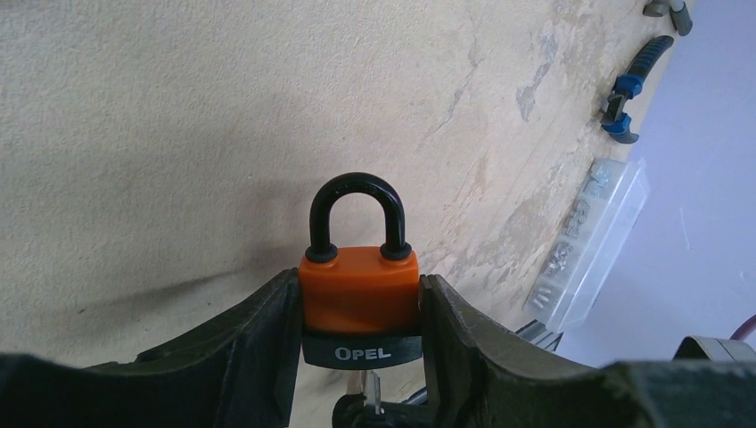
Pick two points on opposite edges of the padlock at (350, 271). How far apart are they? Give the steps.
Actual size ≈ 4.1 cm
Edge pixels: (298, 273), (418, 269)
Size in pixels = √((418 − 298)² + (273 − 269)²) = 120 px
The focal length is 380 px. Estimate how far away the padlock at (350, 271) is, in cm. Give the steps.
Depth = focal length × actual size ÷ size in pixels = 380 × 4.1 ÷ 120 = 13.0 cm
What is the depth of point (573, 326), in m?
0.478
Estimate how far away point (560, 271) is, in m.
0.429
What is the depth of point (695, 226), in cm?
50.8
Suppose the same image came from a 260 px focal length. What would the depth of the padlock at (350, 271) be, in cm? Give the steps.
Depth = focal length × actual size ÷ size in pixels = 260 × 4.1 ÷ 120 = 8.9 cm
